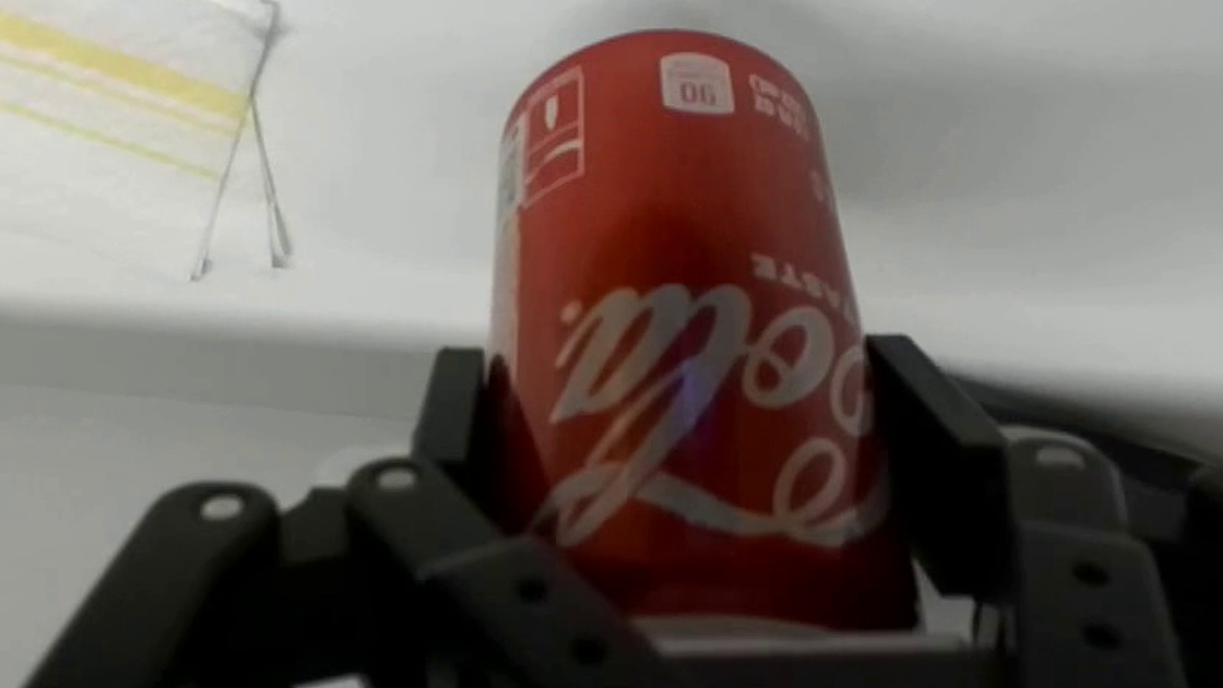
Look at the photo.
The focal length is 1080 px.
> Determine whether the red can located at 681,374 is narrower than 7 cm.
yes
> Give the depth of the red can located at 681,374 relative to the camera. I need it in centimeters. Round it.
Roughly 14 cm.
